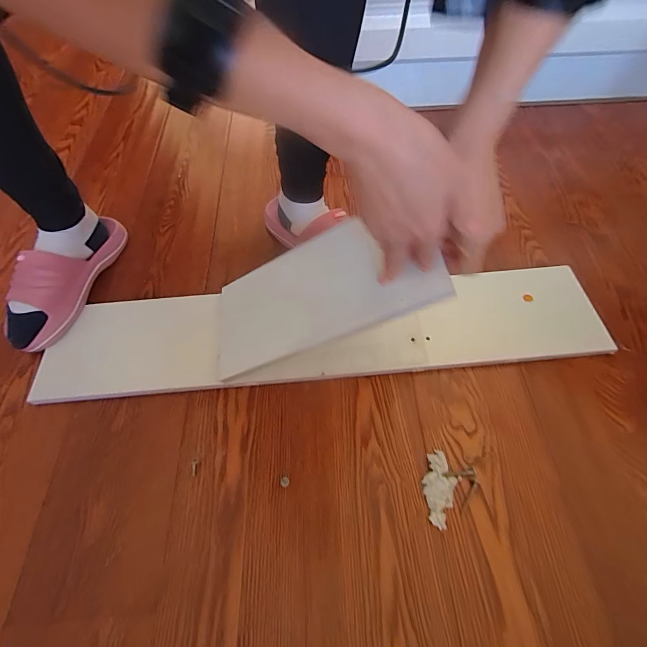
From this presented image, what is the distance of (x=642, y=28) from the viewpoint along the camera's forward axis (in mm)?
705

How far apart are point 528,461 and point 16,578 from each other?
1.880ft

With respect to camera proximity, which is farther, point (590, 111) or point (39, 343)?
point (590, 111)

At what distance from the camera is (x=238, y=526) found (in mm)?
383

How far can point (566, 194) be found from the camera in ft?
2.063

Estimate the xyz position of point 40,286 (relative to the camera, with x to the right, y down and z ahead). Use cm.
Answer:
(-38.5, -5.0, 47.7)

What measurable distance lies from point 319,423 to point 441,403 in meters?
0.159

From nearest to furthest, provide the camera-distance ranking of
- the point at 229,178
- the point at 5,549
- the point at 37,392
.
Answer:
the point at 5,549
the point at 37,392
the point at 229,178

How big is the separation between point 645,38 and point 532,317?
68.8cm

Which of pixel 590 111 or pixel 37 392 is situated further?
pixel 590 111

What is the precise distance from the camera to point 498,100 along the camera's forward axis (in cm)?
23.9

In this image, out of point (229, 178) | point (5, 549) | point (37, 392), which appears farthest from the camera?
point (229, 178)

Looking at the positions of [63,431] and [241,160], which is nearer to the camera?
[63,431]

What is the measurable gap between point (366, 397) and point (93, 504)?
339 millimetres

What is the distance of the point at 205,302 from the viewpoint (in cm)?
50.2

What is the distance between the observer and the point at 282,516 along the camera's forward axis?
0.388 metres

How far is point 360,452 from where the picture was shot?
423mm

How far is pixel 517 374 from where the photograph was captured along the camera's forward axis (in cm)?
46.8

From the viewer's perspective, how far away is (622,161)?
0.666 metres

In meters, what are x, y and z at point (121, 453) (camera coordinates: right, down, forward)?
(-0.243, 0.157, 0.423)

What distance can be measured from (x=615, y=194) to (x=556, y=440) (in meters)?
0.496

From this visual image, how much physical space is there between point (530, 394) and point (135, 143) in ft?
2.816

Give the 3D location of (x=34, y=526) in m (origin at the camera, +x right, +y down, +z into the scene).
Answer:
(-0.317, 0.223, 0.384)
